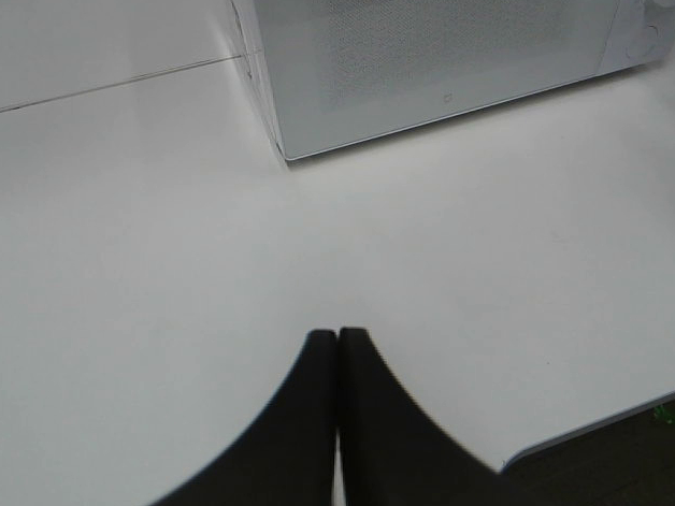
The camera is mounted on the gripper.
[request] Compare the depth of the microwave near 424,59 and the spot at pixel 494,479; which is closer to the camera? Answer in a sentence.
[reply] The spot at pixel 494,479 is closer to the camera.
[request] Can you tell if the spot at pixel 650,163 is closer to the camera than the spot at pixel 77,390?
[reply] No.
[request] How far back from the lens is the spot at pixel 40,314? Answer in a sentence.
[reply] It's about 438 mm away.
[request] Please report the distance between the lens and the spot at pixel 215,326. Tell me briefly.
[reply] Approximately 417 mm.
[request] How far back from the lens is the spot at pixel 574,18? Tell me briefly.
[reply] Looks like 492 mm.
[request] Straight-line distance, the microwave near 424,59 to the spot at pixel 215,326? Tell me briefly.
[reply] 291 mm or so.
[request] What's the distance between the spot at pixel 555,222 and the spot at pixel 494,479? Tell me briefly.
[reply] 425 mm
